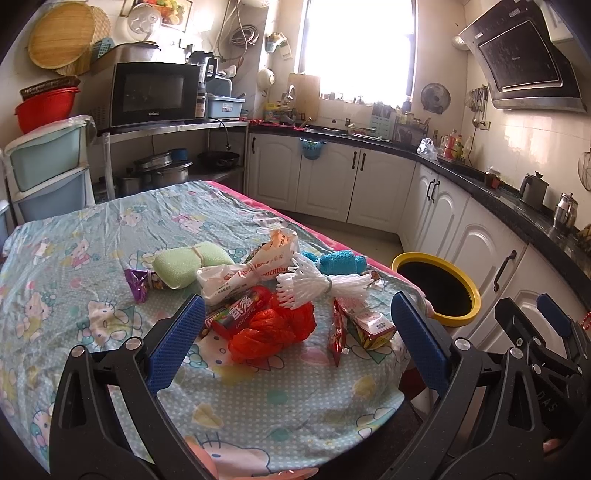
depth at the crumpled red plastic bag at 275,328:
224 mm
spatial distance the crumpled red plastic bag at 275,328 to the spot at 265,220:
349 mm
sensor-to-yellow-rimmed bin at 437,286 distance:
574 mm
